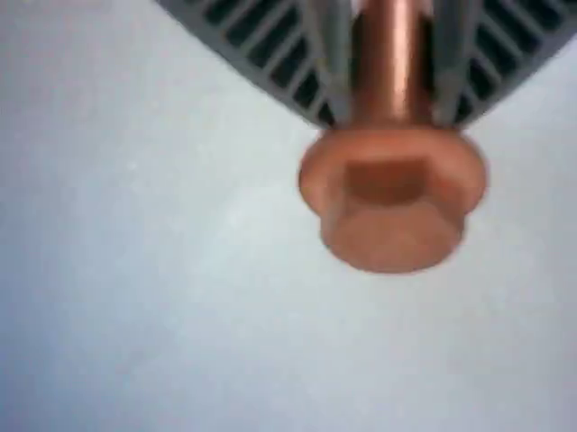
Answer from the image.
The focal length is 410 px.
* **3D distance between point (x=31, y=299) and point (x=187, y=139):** 9cm.
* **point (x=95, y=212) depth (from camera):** 16cm.
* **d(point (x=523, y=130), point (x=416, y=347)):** 9cm.
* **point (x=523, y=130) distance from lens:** 14cm.
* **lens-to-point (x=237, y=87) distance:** 14cm.
